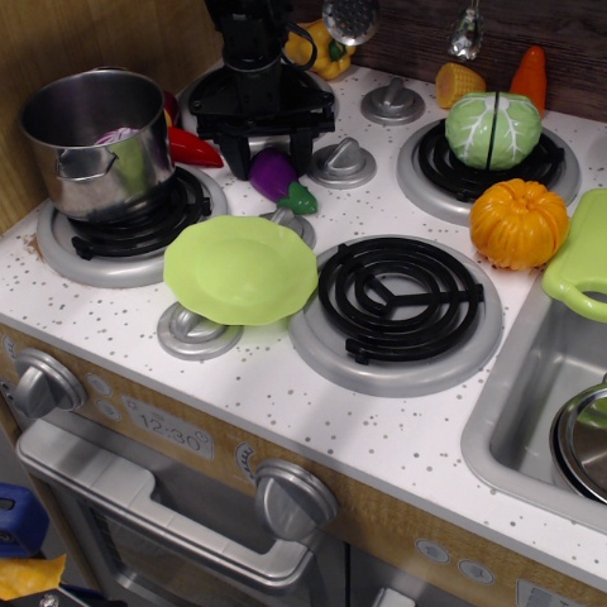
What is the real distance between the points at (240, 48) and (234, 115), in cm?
5.8
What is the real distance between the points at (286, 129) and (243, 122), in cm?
3.2
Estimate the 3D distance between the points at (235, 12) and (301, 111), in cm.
8.8
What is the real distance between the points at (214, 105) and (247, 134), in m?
0.032
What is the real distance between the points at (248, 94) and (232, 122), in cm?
4.1
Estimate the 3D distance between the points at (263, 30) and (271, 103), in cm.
6.1
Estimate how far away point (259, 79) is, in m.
0.511
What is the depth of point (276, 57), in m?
0.502
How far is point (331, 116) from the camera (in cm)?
55.9
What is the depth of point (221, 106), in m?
0.544
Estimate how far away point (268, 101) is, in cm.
52.8
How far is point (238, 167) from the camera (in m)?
0.578
